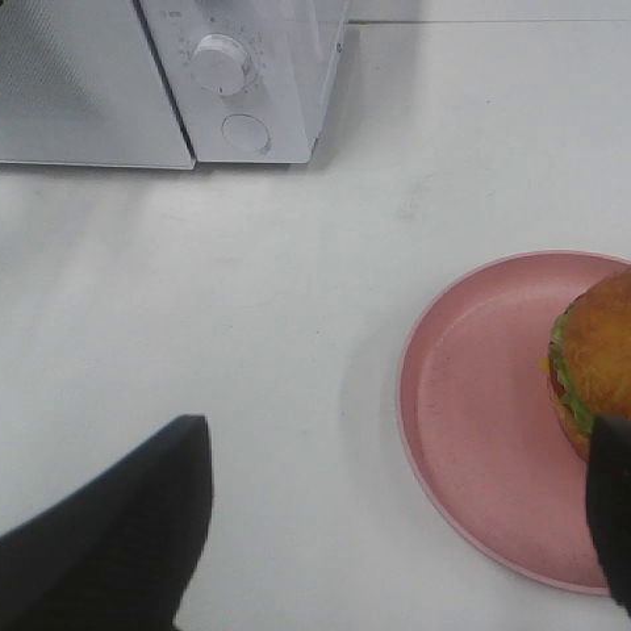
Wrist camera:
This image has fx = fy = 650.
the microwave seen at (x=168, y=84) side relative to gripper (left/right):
left
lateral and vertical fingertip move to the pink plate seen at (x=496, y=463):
right: 58 mm, down: 151 mm
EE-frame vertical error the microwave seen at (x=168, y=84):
up: 40 mm
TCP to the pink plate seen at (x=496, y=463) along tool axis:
209 mm
